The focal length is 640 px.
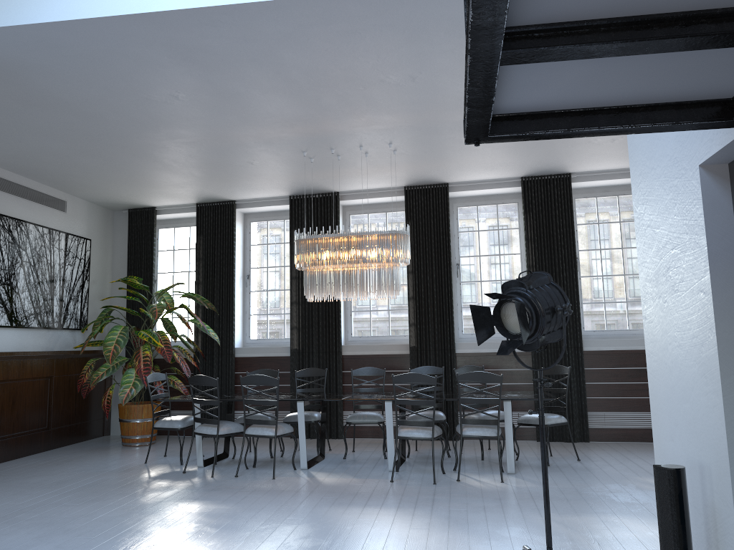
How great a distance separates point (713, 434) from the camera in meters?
2.55

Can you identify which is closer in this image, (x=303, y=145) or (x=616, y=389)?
(x=303, y=145)

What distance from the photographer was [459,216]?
8.75 meters

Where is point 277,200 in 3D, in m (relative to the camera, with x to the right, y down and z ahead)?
(-1.27, -0.69, 9.06)

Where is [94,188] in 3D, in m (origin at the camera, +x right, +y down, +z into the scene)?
(-3.56, -0.80, 8.30)

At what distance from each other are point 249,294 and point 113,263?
215 cm

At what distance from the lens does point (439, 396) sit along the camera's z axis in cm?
621

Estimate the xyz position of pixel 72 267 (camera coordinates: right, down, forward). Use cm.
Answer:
(-394, 24, 851)

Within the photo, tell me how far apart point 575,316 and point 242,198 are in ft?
15.6

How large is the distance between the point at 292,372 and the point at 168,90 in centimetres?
452

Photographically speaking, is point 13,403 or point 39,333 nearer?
point 13,403

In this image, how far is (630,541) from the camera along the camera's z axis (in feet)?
12.6

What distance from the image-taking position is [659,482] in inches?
101

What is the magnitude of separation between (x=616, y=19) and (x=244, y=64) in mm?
3661

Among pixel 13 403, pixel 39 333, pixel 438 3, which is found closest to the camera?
pixel 438 3

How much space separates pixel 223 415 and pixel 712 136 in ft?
24.9

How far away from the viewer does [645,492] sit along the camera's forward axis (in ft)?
16.6

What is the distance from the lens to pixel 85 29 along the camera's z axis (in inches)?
165

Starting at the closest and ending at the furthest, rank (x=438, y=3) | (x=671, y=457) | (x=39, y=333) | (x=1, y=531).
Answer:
(x=671, y=457)
(x=438, y=3)
(x=1, y=531)
(x=39, y=333)

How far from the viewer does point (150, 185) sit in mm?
8184

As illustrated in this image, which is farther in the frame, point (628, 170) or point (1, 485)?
point (628, 170)

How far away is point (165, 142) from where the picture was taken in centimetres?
650

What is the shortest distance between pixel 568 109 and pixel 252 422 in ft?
15.7
